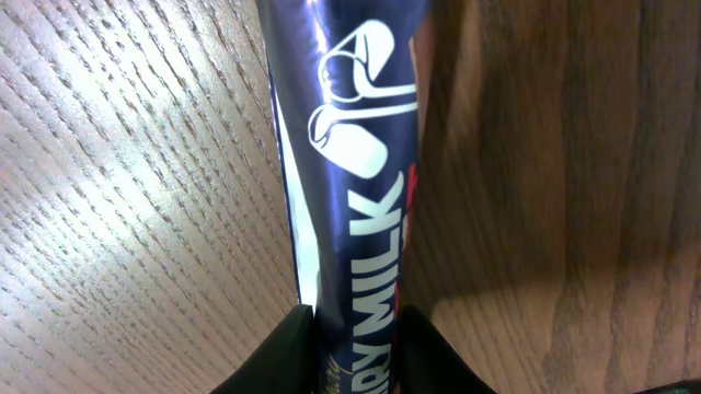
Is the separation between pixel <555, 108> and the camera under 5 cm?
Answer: No
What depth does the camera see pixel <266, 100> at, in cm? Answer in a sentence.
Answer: Pixel <266, 100> lies at roughly 7.5 cm from the camera.
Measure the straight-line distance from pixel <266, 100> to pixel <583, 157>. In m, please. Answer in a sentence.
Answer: Between pixel <266, 100> and pixel <583, 157>, the distance is 0.075 m.
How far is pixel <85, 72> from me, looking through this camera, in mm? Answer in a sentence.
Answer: From the lens, pixel <85, 72> is about 71 mm away.
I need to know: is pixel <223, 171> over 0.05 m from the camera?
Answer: Yes
